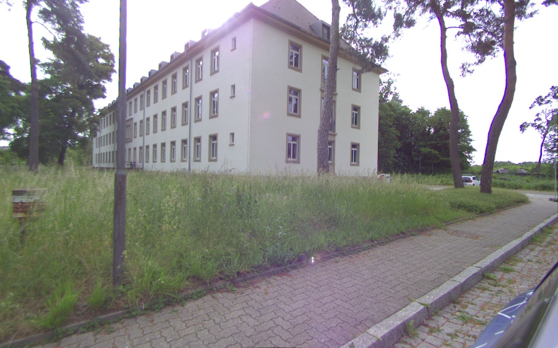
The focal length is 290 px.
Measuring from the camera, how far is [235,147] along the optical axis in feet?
69.6

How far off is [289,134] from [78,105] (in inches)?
1343

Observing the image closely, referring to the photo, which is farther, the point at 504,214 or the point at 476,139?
the point at 476,139

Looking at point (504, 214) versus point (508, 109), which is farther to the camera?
point (508, 109)

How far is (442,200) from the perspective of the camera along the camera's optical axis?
9499 mm

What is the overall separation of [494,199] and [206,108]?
20602 mm

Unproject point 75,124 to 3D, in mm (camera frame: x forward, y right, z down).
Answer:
(42042, -29152, -6473)

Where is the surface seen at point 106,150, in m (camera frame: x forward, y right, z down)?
(57.53, -33.74, -3.79)

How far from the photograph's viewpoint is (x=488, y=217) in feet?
31.3

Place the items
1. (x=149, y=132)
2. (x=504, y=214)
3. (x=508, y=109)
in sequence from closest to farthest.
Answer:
1. (x=504, y=214)
2. (x=508, y=109)
3. (x=149, y=132)

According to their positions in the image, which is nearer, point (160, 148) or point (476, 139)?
point (160, 148)

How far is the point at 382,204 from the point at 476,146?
7237 centimetres

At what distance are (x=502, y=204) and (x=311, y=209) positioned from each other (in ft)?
34.6

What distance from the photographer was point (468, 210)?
33.1 feet

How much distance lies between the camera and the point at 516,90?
14081mm

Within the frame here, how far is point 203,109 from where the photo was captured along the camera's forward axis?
2530 centimetres

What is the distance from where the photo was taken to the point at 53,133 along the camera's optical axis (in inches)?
1550

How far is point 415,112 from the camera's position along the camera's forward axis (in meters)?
71.1

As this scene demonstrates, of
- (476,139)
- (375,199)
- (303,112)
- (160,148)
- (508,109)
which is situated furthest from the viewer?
(476,139)

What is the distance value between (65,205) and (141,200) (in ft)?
3.10

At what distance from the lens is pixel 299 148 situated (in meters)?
22.9

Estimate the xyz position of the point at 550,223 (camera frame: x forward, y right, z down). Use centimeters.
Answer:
(903, 863, 158)

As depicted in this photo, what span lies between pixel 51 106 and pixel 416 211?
47563 millimetres
